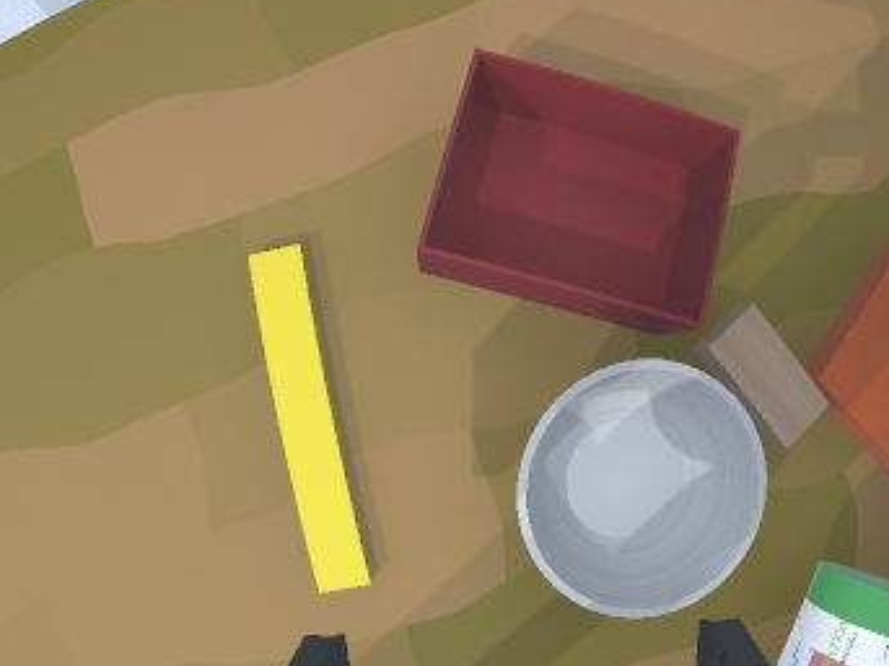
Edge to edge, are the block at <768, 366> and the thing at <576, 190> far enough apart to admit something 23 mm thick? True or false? False.
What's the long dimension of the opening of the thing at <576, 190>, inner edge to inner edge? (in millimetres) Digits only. 86
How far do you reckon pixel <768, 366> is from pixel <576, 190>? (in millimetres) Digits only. 95
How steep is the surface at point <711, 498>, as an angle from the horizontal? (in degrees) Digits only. 52
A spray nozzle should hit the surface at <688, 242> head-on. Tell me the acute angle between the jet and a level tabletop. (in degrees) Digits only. 1
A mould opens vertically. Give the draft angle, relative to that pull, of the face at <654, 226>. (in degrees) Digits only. 90
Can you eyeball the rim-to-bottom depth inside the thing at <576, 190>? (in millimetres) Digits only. 42
